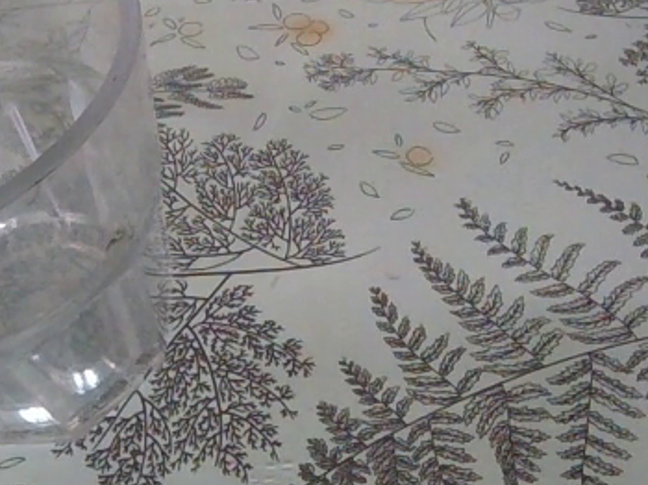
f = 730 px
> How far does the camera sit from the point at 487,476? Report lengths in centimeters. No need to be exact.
16
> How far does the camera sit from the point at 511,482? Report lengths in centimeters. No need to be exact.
16
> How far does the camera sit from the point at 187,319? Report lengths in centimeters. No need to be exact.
18
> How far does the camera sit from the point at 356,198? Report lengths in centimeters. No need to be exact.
20
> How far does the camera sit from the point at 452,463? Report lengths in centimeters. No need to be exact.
16
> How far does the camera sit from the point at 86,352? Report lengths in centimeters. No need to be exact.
14
